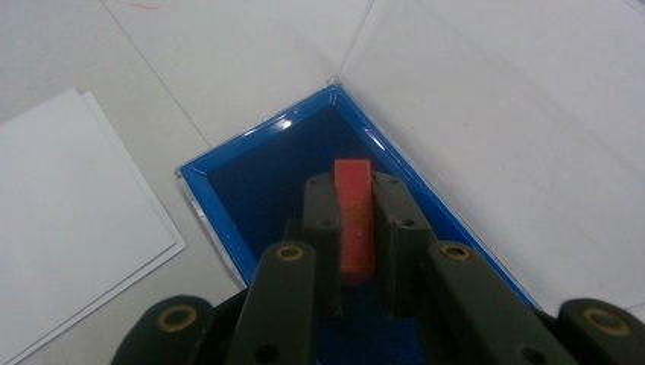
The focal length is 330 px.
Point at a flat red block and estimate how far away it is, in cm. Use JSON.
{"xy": [355, 218], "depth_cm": 9.3}
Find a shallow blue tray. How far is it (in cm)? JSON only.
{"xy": [259, 183], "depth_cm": 13.9}
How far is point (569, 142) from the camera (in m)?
0.168
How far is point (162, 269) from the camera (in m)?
0.139
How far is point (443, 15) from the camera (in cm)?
20.3
